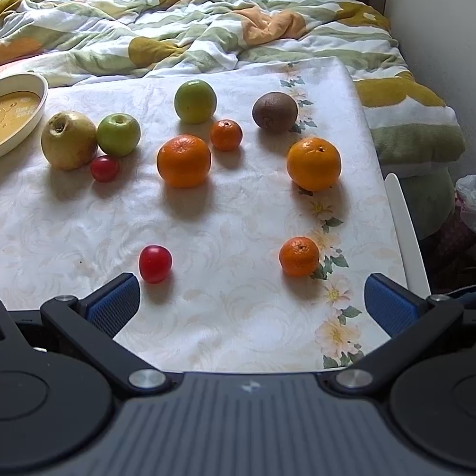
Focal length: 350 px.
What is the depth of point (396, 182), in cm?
33.0
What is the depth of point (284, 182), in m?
0.372
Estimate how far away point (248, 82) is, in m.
0.485
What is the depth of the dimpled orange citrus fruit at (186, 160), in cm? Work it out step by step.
Real size ≈ 5.5 cm
Opposite edges: (156, 160), (211, 160)
Apparent size = 211 - 156 = 55 px
Distance = focal length · real size / apparent size = 350 · 5.5 / 55 = 35.0 cm
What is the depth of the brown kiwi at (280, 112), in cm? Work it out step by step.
Real size ≈ 5.2 cm
Opposite edges: (252, 112), (297, 112)
Apparent size = 297 - 252 = 45 px
Distance = focal length · real size / apparent size = 350 · 5.2 / 45 = 40.4 cm
